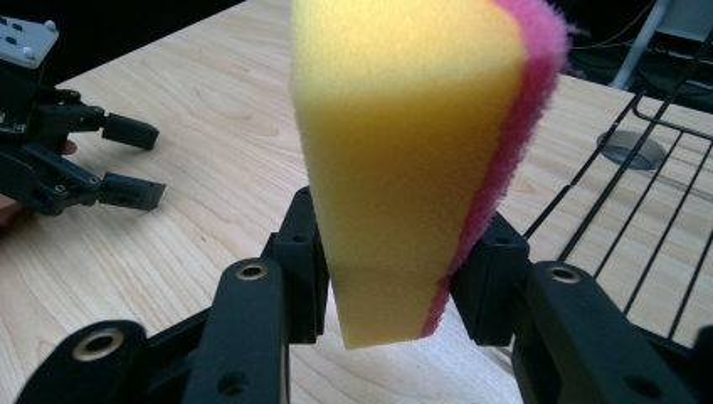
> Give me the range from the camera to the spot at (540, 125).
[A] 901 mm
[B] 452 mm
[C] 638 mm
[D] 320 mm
[D]
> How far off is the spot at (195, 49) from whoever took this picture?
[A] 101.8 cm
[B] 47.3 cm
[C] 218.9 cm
[B]
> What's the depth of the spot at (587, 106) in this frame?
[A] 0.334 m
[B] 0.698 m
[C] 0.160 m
[A]
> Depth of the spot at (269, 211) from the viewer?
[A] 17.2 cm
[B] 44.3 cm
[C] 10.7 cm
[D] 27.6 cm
[D]
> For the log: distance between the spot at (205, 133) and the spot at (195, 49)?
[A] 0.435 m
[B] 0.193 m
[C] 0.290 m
[B]
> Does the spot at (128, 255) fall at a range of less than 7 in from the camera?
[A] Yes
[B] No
[B]
